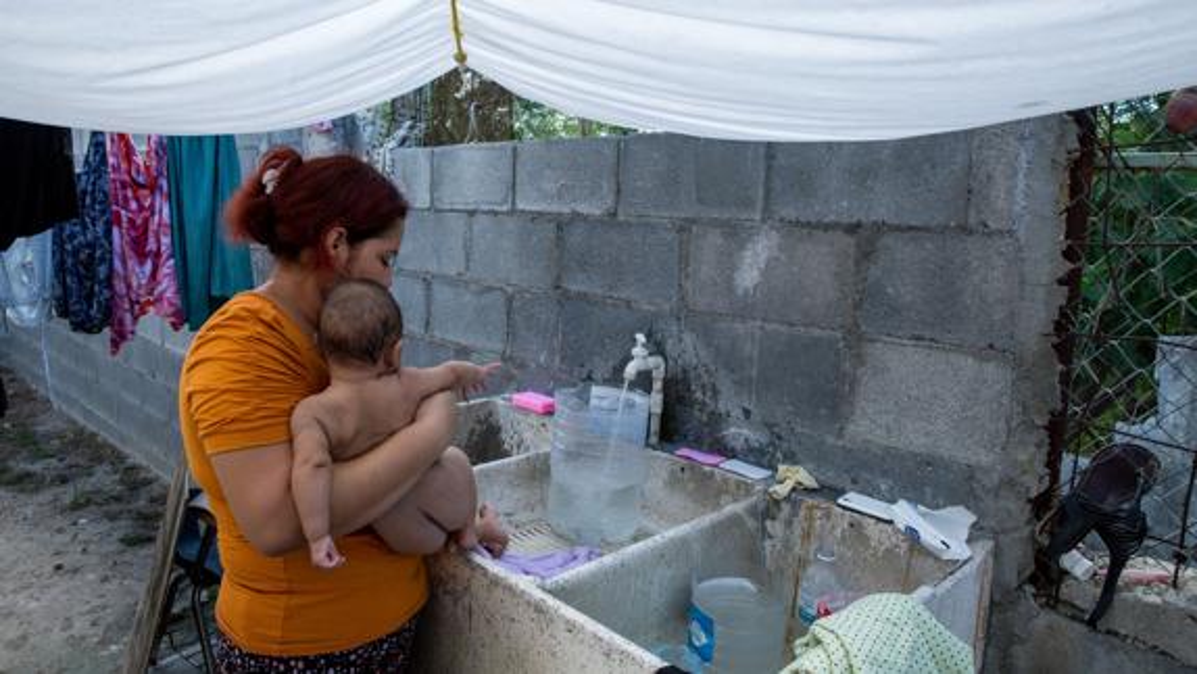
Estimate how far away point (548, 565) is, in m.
1.845
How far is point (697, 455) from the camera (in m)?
2.191
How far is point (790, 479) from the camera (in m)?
1.963
